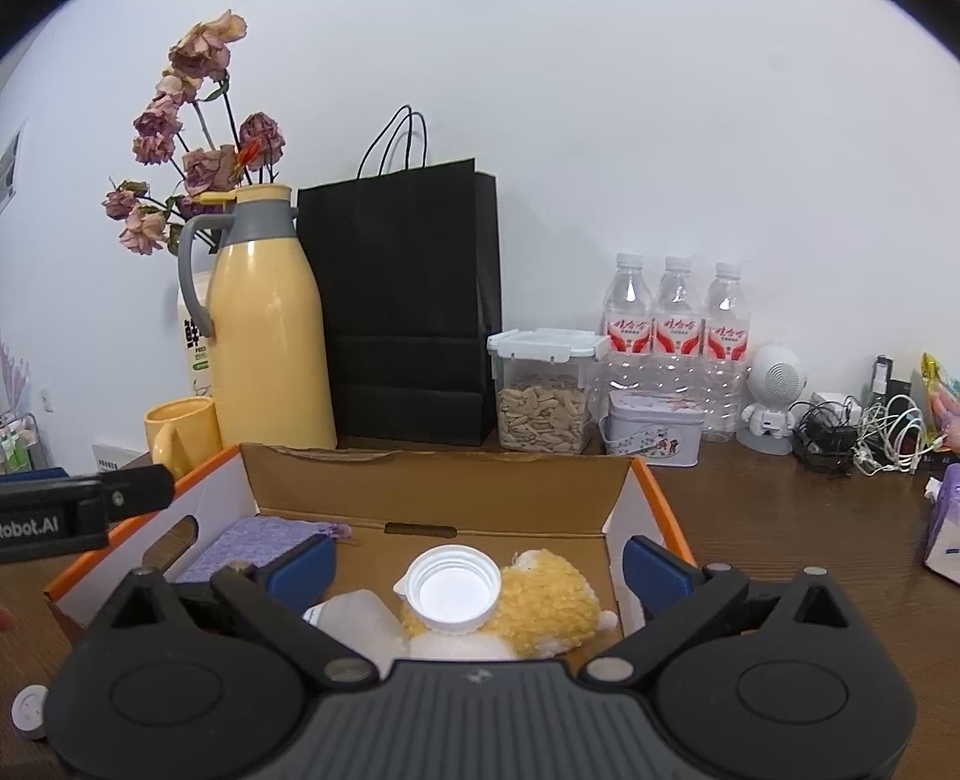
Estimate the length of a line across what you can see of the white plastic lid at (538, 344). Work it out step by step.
Physical span ≈ 13.3 cm
Edges: (487, 342), (609, 348)
Span in pixels = √((609 − 487)² + (348 − 342)²) = 122 px
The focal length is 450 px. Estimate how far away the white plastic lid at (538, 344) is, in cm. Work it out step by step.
Distance = focal length × physical span ÷ span in pixels = 450 × 13.3 ÷ 122 = 49.1 cm
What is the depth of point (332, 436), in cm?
50.9
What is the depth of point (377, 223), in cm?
47.7
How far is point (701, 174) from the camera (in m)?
0.454
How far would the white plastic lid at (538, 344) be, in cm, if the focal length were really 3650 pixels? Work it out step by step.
Distance = focal length × physical span ÷ span in pixels = 3650 × 13.3 ÷ 122 = 397.9 cm
